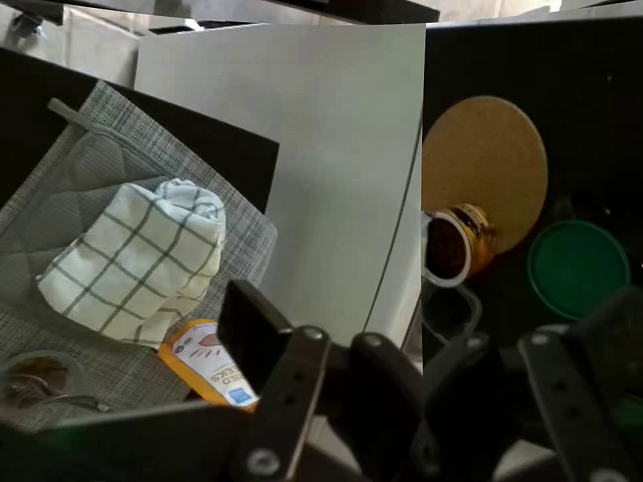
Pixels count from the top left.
[request] What's the distance to point column 630, row 330 from the camera position? Report lengths in m.
[reply] Somewhere near 0.125 metres.
[request] Which sits closer to the camera, point column 334, row 192 or point column 554, row 460, in this frame?
[reply] Should be point column 554, row 460.
[request] So which is further, point column 627, row 357 or point column 220, row 150?
[reply] It's point column 220, row 150.
[request] What depth does the camera see point column 215, row 136 at? Report lengths in m.
[reply] 0.502 metres.
[request] depth from camera for point column 319, row 100
Report lengths in m.
[reply] About 0.595 metres from the camera.
[request] need distance point column 554, row 460 to point column 319, row 100
Report lengths in m.
[reply] About 0.556 metres.
[request] Please give distance of point column 630, row 330 from point column 627, row 357. Report lengths in m.
[reply] About 0.007 metres apart.
